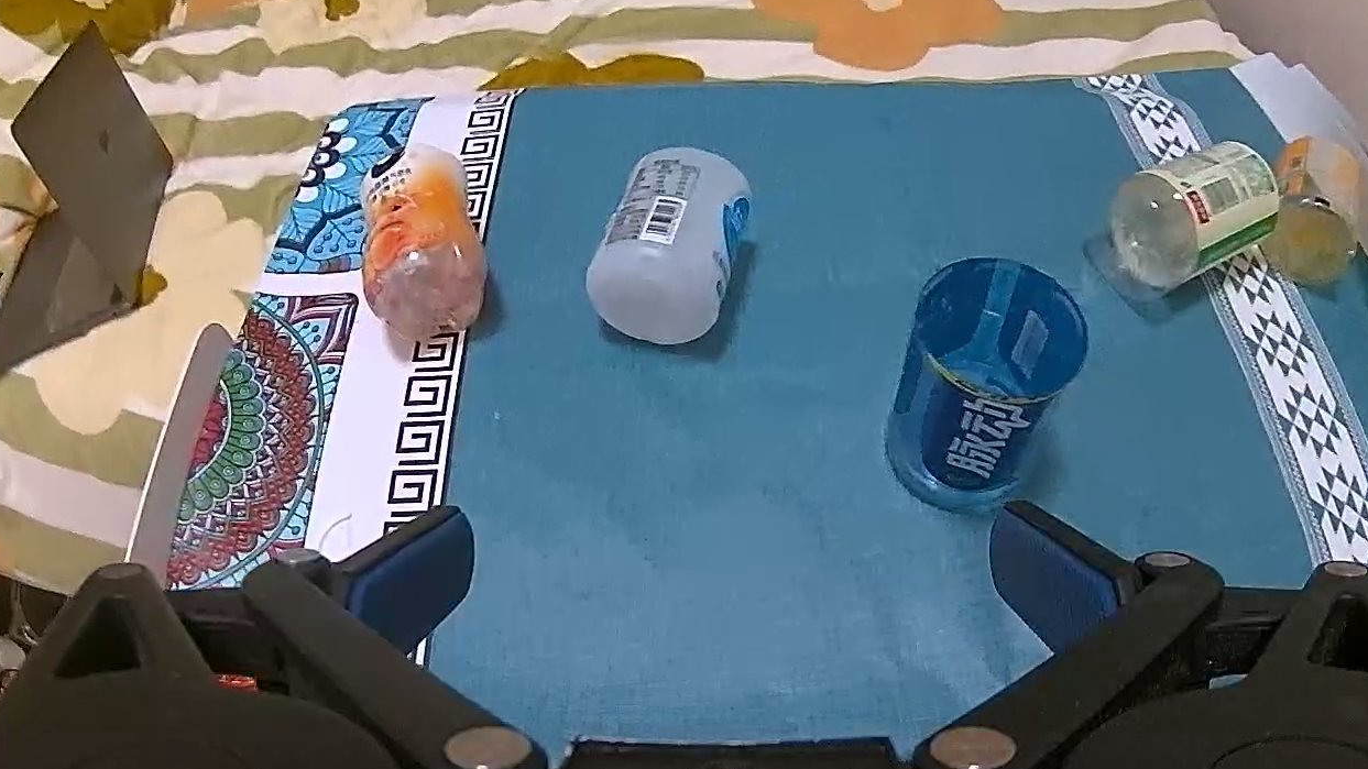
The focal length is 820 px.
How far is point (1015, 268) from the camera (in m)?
0.30
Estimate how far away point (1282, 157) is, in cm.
42.6
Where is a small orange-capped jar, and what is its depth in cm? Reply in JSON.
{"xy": [1315, 212], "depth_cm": 37.3}
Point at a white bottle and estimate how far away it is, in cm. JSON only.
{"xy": [668, 245], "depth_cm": 34.1}
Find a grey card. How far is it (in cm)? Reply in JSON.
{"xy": [83, 212], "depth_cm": 55.7}
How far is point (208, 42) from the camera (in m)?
0.90
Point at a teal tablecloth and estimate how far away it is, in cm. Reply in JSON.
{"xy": [803, 179], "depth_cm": 45.3}
